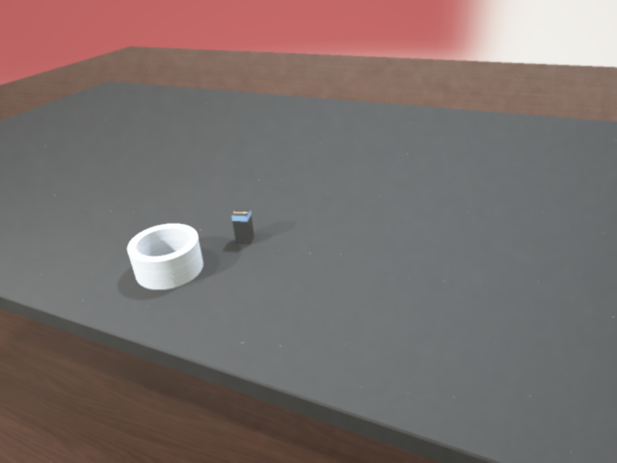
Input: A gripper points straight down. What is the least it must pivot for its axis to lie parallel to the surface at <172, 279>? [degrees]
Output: 0°
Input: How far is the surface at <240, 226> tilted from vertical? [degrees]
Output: 0°
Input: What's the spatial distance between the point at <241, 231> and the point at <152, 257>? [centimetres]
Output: 14.6 centimetres
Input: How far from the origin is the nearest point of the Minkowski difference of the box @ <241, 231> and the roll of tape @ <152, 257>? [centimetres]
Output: 6.0 centimetres
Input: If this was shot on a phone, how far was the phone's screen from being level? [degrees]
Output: 58°
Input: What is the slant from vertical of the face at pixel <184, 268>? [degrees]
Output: 0°
